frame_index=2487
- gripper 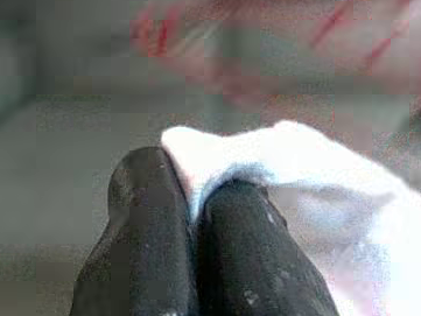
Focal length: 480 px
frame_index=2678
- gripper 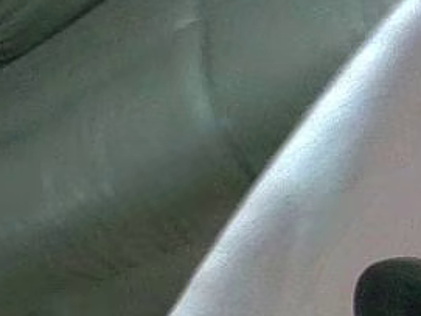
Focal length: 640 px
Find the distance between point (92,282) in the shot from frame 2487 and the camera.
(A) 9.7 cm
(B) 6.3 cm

B

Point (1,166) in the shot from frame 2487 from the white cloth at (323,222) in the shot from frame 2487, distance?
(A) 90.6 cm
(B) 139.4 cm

A

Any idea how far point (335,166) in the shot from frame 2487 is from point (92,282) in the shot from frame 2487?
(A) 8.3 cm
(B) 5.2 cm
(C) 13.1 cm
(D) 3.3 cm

B

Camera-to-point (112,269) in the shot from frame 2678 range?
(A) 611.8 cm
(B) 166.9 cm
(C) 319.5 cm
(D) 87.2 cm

D

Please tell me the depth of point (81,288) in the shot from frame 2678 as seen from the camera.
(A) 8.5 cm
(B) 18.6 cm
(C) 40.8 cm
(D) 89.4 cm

D

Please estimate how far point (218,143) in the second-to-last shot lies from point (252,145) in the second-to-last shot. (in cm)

0.6 cm.

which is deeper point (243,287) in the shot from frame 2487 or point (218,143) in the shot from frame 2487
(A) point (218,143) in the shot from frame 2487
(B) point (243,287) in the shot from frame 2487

A

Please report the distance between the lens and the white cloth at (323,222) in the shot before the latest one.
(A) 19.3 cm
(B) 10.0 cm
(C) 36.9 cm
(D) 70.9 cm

B

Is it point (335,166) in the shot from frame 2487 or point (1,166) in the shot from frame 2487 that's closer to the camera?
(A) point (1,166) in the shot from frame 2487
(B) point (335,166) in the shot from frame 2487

B

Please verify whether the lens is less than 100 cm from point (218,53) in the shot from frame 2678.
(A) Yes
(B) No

A

